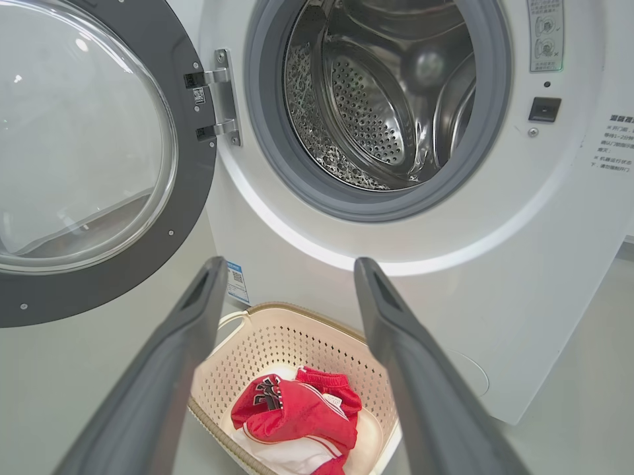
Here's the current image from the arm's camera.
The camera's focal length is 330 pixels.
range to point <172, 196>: 44.7 cm
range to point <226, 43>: 45.7 cm
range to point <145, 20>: 37.1 cm
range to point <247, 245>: 60.2 cm
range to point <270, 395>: 40.7 cm
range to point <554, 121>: 32.6 cm
